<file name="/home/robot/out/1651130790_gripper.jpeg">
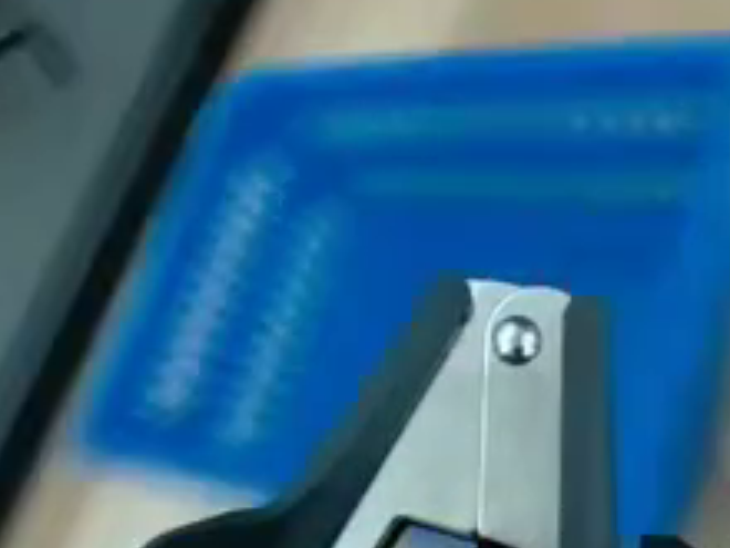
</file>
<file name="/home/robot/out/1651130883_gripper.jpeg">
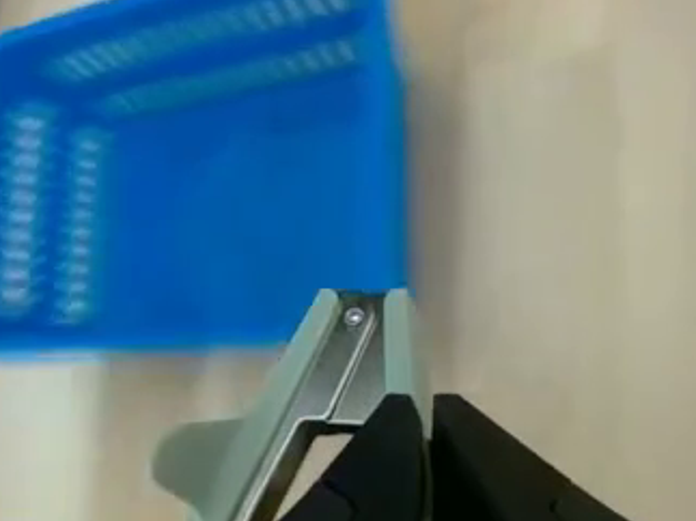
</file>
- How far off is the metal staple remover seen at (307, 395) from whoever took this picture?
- 12.0 centimetres
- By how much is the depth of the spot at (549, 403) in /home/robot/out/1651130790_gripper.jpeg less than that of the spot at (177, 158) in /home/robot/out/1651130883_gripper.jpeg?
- 16.7 centimetres
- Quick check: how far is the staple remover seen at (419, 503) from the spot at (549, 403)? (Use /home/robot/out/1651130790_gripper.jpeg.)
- 1.7 centimetres
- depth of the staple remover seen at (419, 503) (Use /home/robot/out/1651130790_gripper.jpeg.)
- 10.9 centimetres
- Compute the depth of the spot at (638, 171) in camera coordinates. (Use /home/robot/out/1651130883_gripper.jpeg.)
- 20.5 centimetres
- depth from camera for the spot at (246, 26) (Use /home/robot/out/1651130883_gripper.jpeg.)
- 22.7 centimetres
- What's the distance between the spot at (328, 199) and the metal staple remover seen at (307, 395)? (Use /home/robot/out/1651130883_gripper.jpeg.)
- 13.0 centimetres
